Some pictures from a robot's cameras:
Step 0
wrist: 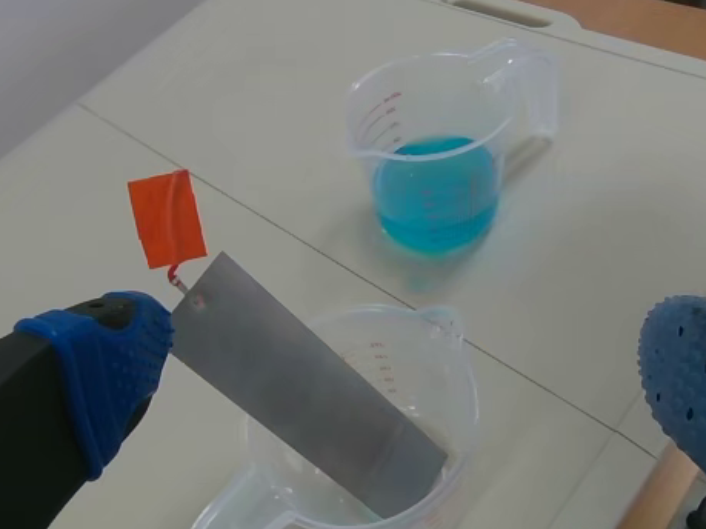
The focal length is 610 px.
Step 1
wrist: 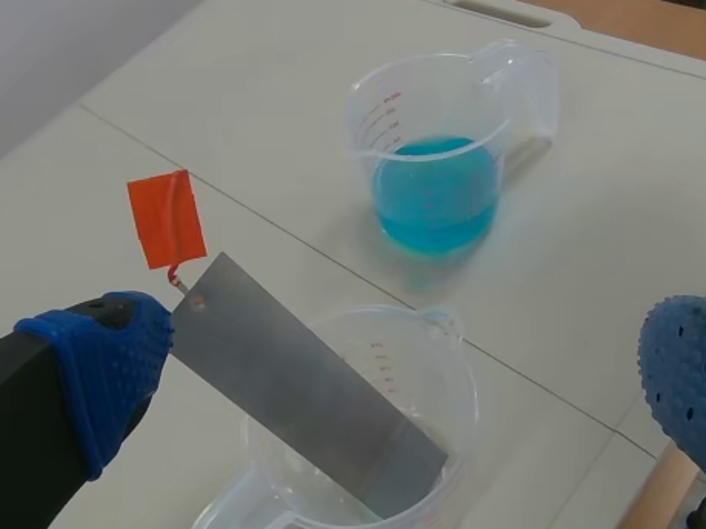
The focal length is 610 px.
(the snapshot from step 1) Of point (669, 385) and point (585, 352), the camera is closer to point (669, 385).
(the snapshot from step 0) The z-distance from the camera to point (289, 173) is four hundred forty millimetres.
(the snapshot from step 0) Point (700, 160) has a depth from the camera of three hundred seventy millimetres.
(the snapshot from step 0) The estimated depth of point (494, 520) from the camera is two hundred seventy-three millimetres.
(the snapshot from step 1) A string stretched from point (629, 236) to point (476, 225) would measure eighty-eight millimetres.
